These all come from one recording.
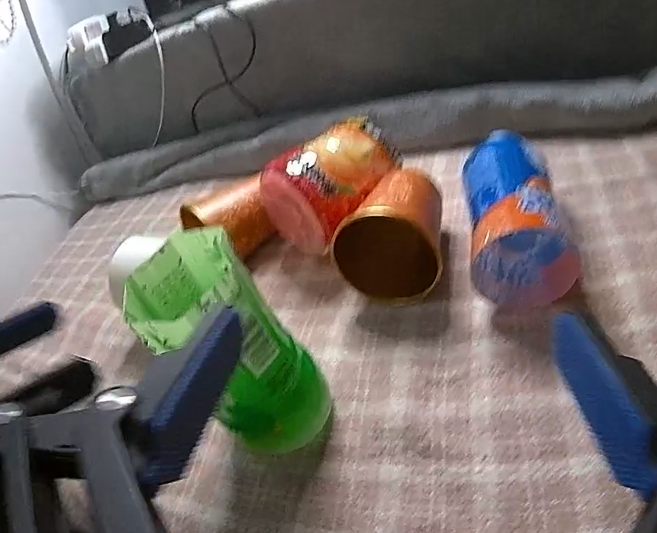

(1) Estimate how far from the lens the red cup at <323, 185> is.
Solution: Roughly 309 millimeters
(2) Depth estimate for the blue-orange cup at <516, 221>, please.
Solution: Roughly 216 millimeters
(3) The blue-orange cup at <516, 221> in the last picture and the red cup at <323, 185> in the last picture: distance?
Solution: Roughly 144 millimeters
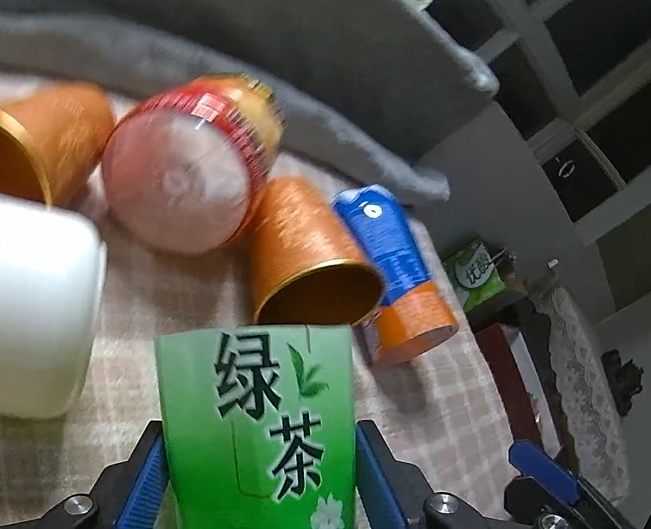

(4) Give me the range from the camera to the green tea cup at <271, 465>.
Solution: Roughly 84 millimeters
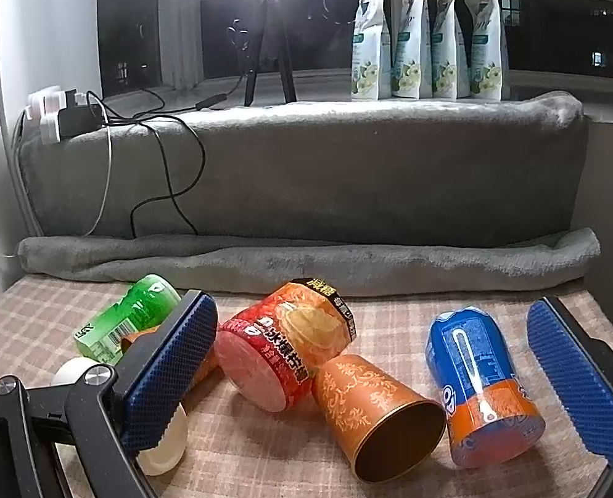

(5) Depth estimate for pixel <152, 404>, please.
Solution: Roughly 83 millimeters
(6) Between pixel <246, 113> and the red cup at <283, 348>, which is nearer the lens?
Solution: The red cup at <283, 348>
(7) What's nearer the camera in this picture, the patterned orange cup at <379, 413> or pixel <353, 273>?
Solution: The patterned orange cup at <379, 413>
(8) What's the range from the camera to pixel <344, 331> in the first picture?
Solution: Roughly 290 millimeters
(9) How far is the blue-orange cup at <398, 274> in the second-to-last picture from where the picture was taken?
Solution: Roughly 253 millimeters
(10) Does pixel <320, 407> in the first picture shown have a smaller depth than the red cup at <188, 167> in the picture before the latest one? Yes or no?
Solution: No
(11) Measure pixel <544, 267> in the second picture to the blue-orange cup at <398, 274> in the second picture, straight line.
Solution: Roughly 917 millimeters
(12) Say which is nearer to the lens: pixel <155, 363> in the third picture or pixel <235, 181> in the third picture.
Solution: Pixel <155, 363> in the third picture
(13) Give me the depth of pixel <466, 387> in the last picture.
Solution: Roughly 222 millimeters
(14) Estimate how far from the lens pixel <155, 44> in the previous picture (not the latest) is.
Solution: Roughly 250 millimeters
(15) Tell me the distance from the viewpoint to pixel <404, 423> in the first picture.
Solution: Roughly 223 millimeters
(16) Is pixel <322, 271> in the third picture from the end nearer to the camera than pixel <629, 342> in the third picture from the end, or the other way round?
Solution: Pixel <629, 342> in the third picture from the end
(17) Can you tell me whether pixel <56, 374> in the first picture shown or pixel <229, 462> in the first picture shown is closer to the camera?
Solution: Pixel <56, 374> in the first picture shown
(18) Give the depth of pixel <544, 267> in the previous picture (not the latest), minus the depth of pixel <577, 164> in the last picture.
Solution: 615 millimeters
